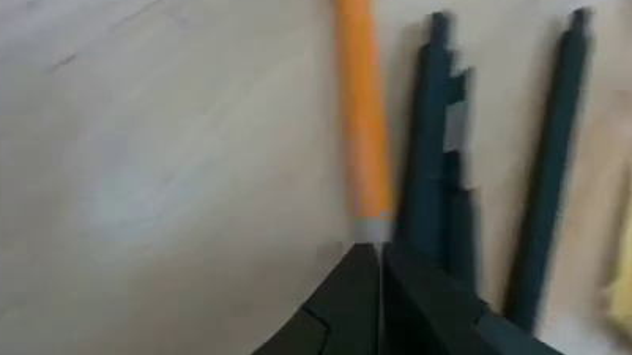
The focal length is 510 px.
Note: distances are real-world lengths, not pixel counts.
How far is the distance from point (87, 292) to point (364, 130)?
63 mm

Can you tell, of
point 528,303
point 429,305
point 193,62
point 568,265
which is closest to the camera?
point 429,305

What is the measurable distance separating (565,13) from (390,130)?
0.089 m

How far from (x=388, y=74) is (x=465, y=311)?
6.6 centimetres

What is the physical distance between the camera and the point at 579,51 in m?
0.154

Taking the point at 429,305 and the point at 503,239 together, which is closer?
the point at 429,305

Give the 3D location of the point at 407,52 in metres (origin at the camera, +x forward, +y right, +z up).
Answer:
(0.126, 0.023, 0.031)

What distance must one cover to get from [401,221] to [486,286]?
0.039 metres

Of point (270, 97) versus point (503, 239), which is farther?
point (503, 239)

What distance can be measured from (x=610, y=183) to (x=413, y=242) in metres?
0.103

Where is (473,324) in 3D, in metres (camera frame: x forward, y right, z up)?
(0.069, 0.021, -0.020)

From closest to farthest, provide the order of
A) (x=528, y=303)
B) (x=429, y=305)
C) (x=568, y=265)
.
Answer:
(x=429, y=305)
(x=528, y=303)
(x=568, y=265)

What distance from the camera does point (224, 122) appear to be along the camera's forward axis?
0.099 m

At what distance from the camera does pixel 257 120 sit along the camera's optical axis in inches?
4.05

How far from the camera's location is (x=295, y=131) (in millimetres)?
108

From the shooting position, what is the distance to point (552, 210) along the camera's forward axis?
0.470ft

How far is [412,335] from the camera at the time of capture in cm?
7.8

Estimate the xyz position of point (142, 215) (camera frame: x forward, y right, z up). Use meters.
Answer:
(0.090, -0.030, -0.007)

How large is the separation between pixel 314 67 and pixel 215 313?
55 millimetres

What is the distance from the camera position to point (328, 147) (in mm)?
112

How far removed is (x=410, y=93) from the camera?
0.410 feet

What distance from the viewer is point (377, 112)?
114 mm
